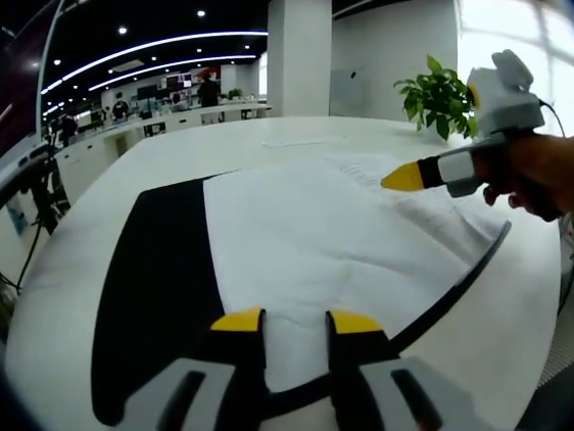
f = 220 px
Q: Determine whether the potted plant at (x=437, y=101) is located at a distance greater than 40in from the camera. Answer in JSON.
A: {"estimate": false}
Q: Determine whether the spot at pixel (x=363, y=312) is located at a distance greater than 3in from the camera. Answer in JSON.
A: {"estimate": true}
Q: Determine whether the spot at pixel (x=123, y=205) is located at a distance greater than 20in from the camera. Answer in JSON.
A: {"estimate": false}
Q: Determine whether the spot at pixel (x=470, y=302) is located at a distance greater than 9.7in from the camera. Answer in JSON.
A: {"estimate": false}
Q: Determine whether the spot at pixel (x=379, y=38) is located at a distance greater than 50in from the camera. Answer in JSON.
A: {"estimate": true}
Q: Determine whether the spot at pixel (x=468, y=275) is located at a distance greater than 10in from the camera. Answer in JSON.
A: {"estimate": false}
